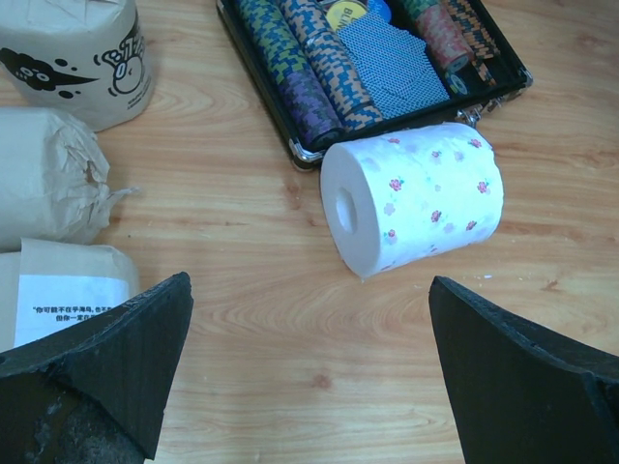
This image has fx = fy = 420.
Q: Wiping the photo from its left edge toward its right edge, which gets reached sooner, the labelled roll at (28, 292) or the white roll at (410, 181)?
A: The labelled roll.
Q: Wiping the photo from its left edge toward its right edge, which gets reached sooner, the printed tan roll at (66, 43) or the white roll at (410, 181)?
A: The printed tan roll.
Q: If the photo were mistakenly rotated 180 degrees and then flipped left-to-right, which side of centre would the printed tan roll at (66, 43) be on, right or left?
A: Left.
Q: To set a sponge in the opposite half of the image from the part of the black case at (464, 108), should the robot put it in the right or left half?
A: Left.
